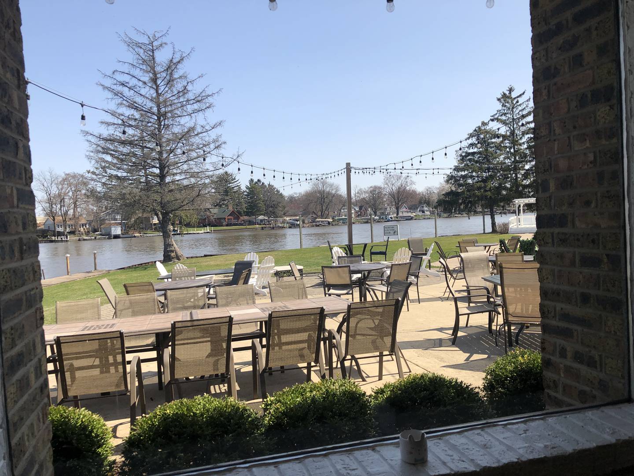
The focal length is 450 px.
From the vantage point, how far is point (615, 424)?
1599mm

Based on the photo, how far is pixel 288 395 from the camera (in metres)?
2.29

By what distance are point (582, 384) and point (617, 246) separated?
0.58 meters

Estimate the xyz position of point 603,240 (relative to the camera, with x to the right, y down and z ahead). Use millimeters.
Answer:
(1067, 9, 1675)

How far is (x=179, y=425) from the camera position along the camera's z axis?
6.64 feet

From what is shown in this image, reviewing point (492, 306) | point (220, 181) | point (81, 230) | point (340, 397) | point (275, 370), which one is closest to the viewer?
point (340, 397)

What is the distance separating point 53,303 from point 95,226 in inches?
1800

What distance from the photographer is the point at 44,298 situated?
11734 millimetres

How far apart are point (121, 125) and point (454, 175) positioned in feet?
82.8

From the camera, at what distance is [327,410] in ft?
7.09

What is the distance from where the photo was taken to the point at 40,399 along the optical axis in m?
1.46

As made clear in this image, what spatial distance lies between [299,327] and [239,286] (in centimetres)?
178

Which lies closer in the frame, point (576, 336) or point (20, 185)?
point (20, 185)

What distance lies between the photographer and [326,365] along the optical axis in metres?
4.39

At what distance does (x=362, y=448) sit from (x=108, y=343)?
2217 millimetres

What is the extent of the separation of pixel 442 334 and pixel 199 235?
139 feet

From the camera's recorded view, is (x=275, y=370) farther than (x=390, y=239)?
No

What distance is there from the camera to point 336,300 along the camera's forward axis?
14.8 ft

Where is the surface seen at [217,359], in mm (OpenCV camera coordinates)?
(-759, 926, 3426)

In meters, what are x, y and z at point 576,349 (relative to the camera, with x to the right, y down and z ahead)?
(1.05, 0.45, 1.81)

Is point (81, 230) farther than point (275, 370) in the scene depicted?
Yes

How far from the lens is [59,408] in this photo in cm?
209

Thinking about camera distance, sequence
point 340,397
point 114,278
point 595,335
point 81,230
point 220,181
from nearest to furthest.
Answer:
point 595,335
point 340,397
point 114,278
point 220,181
point 81,230
